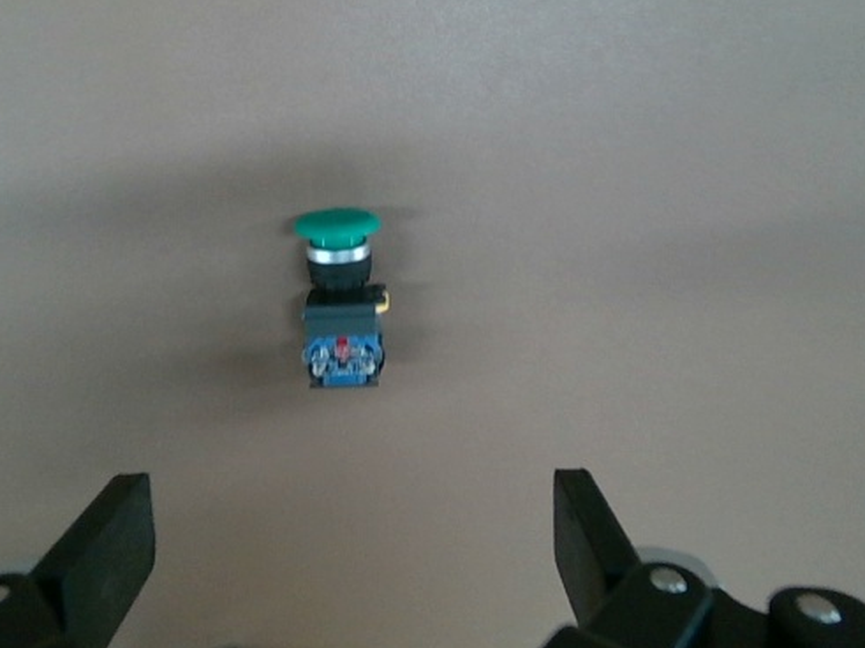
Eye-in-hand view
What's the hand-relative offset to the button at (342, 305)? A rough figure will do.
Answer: 13 mm to the left, then 11 mm up, then 149 mm forward
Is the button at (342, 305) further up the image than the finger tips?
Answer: yes
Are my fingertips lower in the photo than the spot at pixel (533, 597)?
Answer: no
